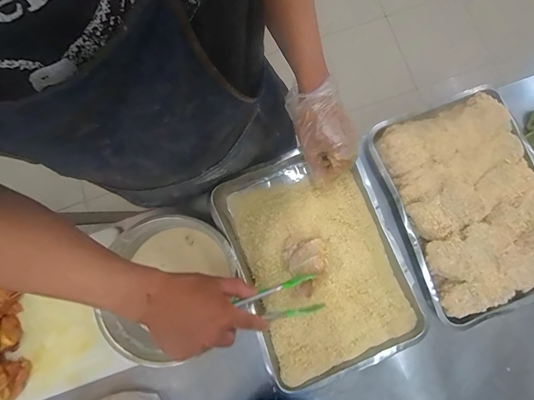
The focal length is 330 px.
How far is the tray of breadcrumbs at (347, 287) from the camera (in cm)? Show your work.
Edges: (276, 160), (360, 369)
Physical size ≈ 40.4 cm
Size in the image = sqrt((360 - 276)^2 + (369 - 160)^2) = 225 px
Distance = focal length * physical size / size in the image = 330 * 40.4 / 225 = 59.3 cm
